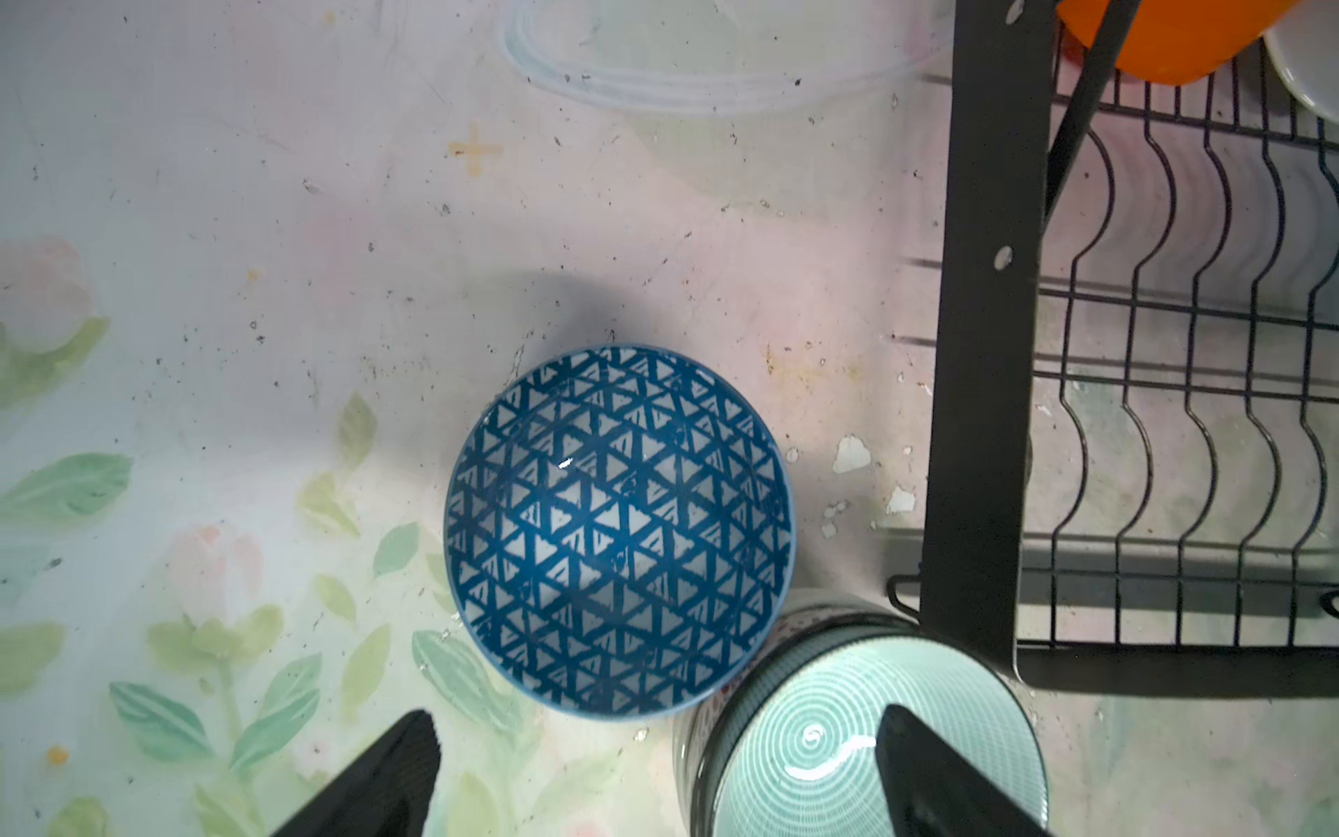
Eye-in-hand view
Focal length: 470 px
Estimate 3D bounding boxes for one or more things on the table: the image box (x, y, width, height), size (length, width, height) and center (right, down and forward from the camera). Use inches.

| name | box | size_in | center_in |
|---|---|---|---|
| blue patterned bowl | [445, 345, 350, 374] | [4.5, 4.4, 3.0] | [-0.8, 1.4, 7.4] |

